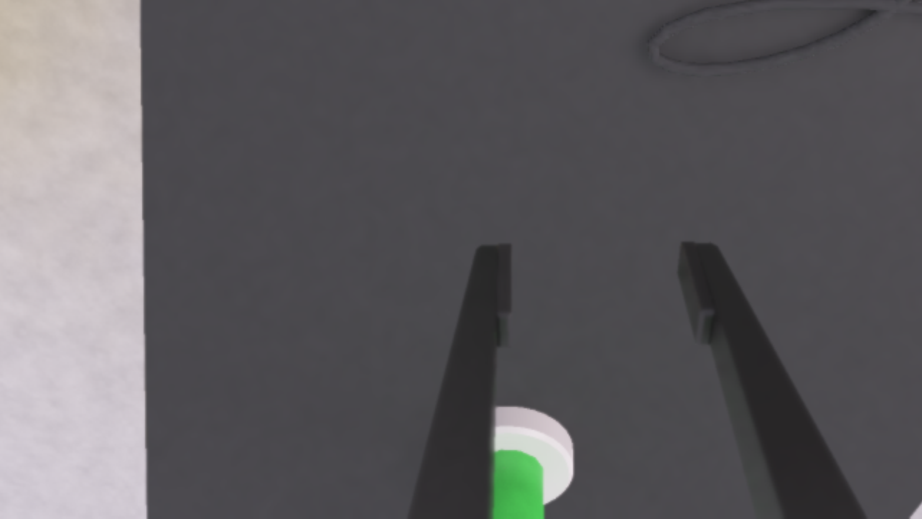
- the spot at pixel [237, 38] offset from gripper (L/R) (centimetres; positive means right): -15.3
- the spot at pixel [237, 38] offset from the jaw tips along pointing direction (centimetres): 31.8
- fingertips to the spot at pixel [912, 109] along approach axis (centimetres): 30.7
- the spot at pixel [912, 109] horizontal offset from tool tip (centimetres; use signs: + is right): 20.0
